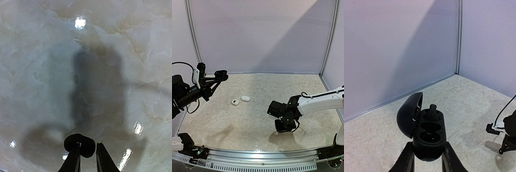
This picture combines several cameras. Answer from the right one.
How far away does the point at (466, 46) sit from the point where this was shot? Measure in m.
Depth: 0.91 m.
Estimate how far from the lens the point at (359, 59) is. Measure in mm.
I'd say 503 mm.
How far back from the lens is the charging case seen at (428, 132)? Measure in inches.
About 3 in from the camera.
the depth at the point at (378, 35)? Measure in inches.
Its depth is about 20 in.
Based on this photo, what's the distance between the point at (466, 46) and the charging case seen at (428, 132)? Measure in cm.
roughly 94 cm
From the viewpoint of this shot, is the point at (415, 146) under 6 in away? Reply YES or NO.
YES
